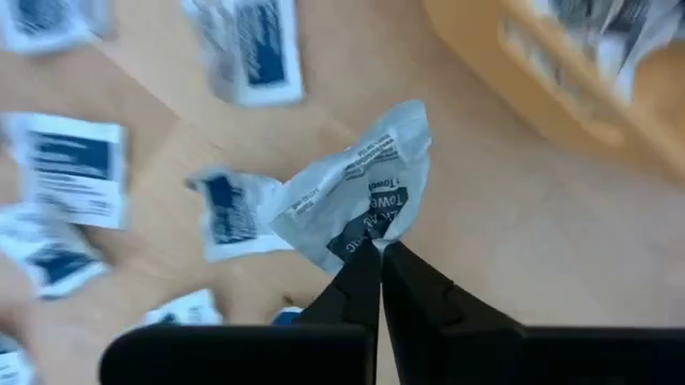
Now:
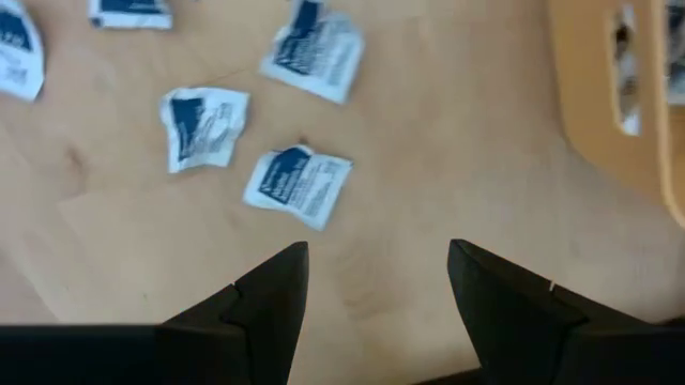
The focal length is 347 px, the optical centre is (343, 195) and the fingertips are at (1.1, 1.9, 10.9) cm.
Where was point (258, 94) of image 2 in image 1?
[221, 280]
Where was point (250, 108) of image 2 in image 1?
[219, 298]
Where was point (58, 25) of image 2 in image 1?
[25, 318]
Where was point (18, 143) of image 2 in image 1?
out of view
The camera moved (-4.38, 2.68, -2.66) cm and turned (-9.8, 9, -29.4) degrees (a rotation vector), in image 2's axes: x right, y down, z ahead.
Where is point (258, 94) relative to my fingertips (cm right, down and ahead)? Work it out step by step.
In image 1: (221, 280)
Lens distortion: small
Without the rotation = (221, 280) rotated by (9.8, -9, 29.4) degrees = (146, 137)
Disparity in x = 146 − 258 = -112 px
Pixels from centre = 146 − 343 = -197 px
Depth = (focal length × move right − pixels from centre × move ahead) / disparity = (347 × (-4.38) − (-197) × (-2.66)) / (-112) = (-1519.86 − 524.02) / (-112) = -2043.88 / (-112) = 18.2 cm
Right of the camera = (x − centre x) × depth / focal length = (258 − 343) × 18.2 / 347 = -4.5 cm
Down from the camera = (y − centre y) × depth / focal length = (94 − 195) × 18.2 / 347 = -5.3 cm
From the fingertips = (right, down, depth) − fingertips = (-4.5, -5.3, 18.2) − (1.1, 1.9, 10.9) = (-5.6, -7.2, 7.3) cm
Is that point where the fingertips would close? no
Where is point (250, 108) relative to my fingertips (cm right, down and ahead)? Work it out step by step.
In image 1: (219, 298)
Lens distortion: small
Without the rotation = (219, 298) rotated by (9.8, -9, 29.4) degrees = (136, 152)
Disparity in x = 136 − 250 = -114 px
Pixels from centre = 136 − 343 = -207 px
Depth = (focal length × move right − pixels from centre × move ahead) / disparity = (347 × (-4.38) − (-207) × (-2.66)) / (-114) = (-1519.86 − 550.62) / (-114) = -2070.48 / (-114) = 18.2 cm
Right of the camera = (x − centre x) × depth / focal length = (250 − 343) × 18.2 / 347 = -4.9 cm
Down from the camera = (y − centre y) × depth / focal length = (108 − 195) × 18.2 / 347 = -4.6 cm
From the fingertips = (right, down, depth) − fingertips = (-4.9, -4.6, 18.2) − (1.1, 1.9, 10.9) = (-6.0, -6.5, 7.3) cm
Is that point where the fingertips would close? no
